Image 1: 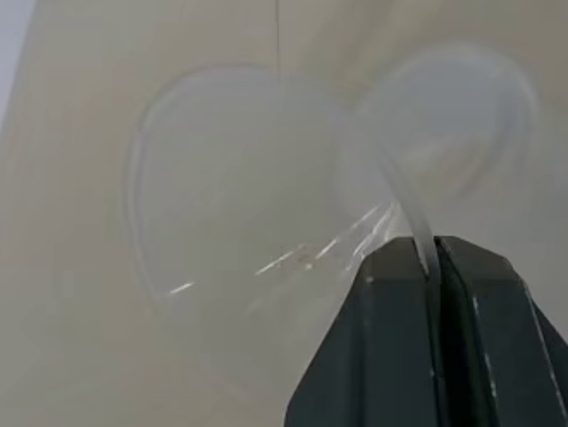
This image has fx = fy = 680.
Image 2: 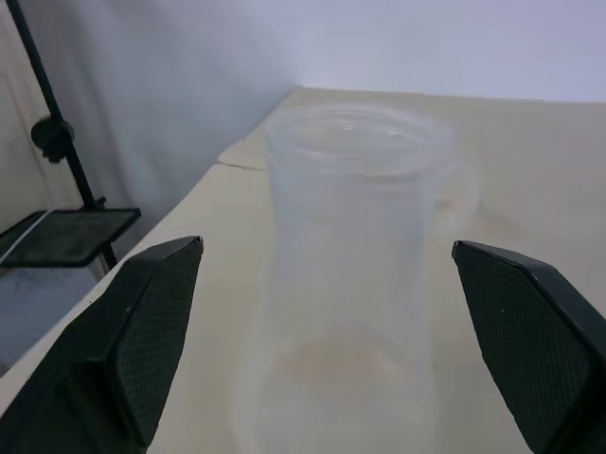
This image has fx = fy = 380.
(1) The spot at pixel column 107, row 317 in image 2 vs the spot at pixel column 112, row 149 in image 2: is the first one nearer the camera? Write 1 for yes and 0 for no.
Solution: 1
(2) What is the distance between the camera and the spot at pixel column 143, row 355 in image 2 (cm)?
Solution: 6.6 cm.
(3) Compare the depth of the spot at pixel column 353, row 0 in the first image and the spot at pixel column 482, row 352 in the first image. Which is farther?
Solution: The spot at pixel column 353, row 0 in the first image.
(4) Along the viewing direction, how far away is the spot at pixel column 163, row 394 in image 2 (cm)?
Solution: 7.4 cm.
